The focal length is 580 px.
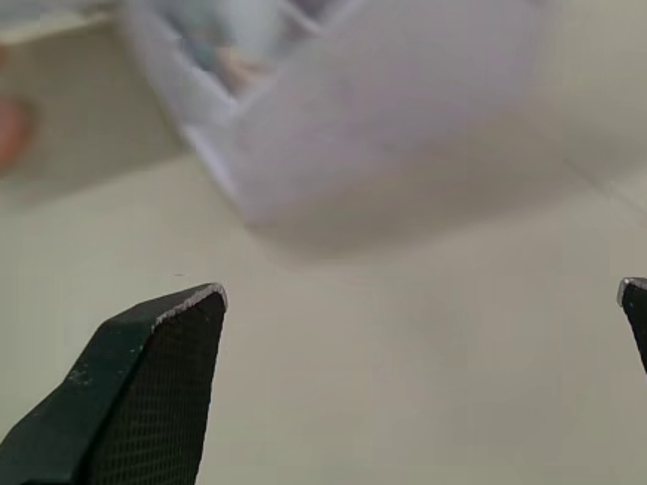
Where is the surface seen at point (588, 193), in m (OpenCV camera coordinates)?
(0.136, -0.025, 0.290)

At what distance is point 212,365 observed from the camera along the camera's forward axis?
9.5cm

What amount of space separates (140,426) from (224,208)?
24.0cm

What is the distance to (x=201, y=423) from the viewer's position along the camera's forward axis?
0.088 metres

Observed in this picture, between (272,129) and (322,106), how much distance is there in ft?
0.082

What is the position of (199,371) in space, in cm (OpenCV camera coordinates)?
(-1.8, 1.9, 8.8)

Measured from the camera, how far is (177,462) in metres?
0.078

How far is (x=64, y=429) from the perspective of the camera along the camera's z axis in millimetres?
61

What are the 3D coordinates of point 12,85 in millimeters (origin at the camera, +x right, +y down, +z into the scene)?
(-196, -100, 388)

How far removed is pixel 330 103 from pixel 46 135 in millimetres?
184

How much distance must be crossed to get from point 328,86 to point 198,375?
19.1cm

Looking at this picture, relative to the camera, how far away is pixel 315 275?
27.1 cm

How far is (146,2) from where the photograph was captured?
1.009 ft

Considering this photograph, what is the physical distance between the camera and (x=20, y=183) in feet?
1.073

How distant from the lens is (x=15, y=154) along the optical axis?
1.121ft

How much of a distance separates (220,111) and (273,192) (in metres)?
0.049

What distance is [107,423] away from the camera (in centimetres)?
6.2
